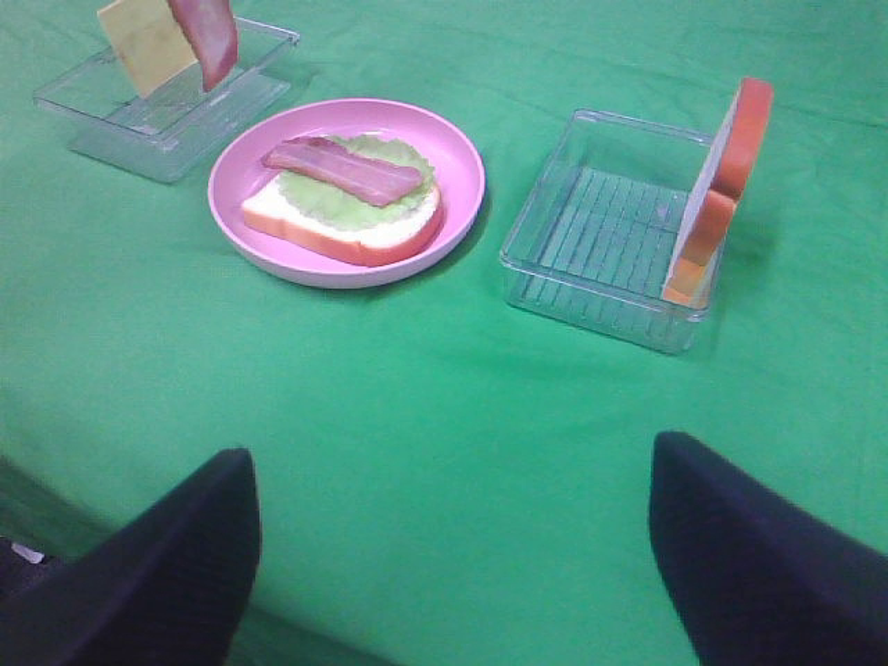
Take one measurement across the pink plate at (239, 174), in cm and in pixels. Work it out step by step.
Actual span ≈ 20.2 cm
Edges: (208, 193), (483, 193)
Span in pixels = 483 - 208 = 275 px
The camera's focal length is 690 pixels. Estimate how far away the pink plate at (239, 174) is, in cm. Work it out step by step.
Distance = focal length · actual span / span in pixels = 690 · 20.2 / 275 = 50.7 cm
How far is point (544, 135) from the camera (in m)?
0.609
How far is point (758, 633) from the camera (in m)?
0.086
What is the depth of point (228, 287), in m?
0.485
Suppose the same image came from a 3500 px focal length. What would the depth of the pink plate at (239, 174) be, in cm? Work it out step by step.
Distance = focal length · actual span / span in pixels = 3500 · 20.2 / 275 = 257.1 cm
